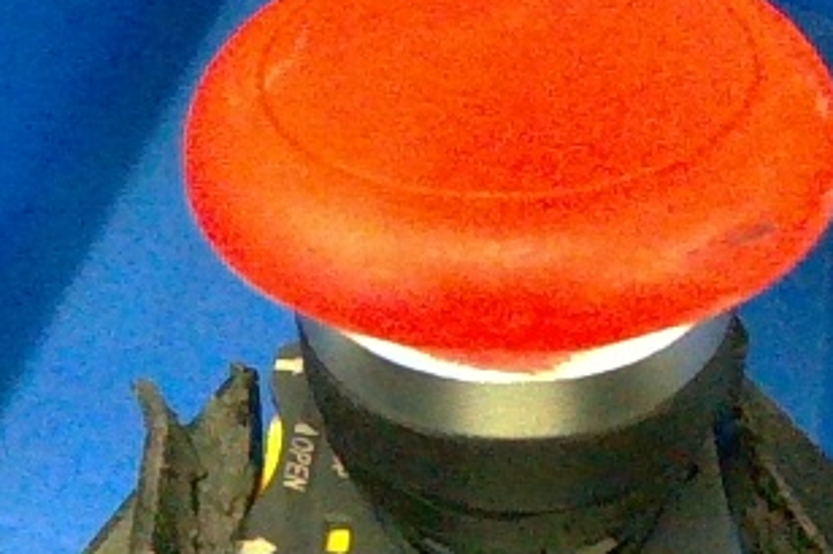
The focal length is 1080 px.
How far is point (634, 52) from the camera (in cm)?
6.9
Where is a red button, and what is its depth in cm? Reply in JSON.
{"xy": [515, 152], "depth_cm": 6.3}
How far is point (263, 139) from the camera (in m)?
0.065
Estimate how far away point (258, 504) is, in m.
0.079
